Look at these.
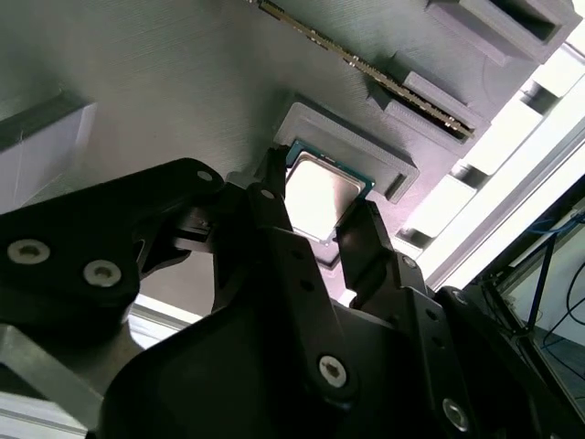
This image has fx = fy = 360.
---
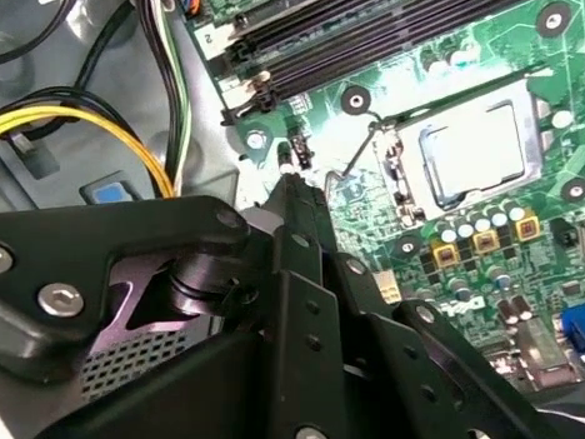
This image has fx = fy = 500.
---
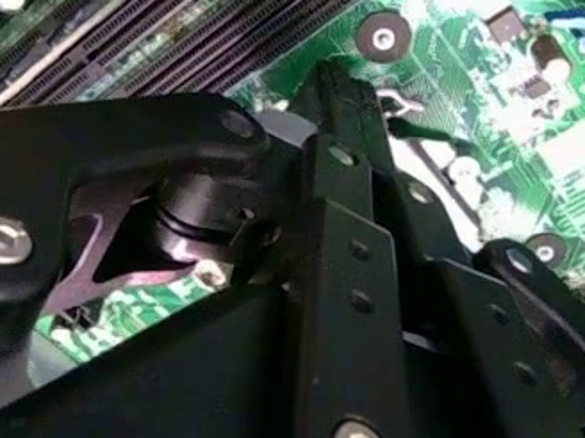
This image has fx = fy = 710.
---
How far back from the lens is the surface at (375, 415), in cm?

7.1 centimeters.

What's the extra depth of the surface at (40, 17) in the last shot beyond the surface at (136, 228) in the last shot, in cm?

2.9 centimeters.

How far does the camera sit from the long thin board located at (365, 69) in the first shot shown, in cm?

11.3 centimeters.

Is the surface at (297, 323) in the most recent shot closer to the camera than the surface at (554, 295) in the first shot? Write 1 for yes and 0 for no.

1

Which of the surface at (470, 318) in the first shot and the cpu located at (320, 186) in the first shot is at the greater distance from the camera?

The cpu located at (320, 186) in the first shot.

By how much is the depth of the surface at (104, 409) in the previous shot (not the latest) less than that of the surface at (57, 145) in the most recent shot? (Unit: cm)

2.8 centimeters.

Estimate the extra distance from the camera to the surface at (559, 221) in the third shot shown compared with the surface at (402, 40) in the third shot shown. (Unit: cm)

3.0 centimeters.

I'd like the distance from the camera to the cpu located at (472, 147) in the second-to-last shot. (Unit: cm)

20.8 centimeters.

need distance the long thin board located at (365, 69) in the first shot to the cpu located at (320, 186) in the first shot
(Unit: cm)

4.9 centimeters.

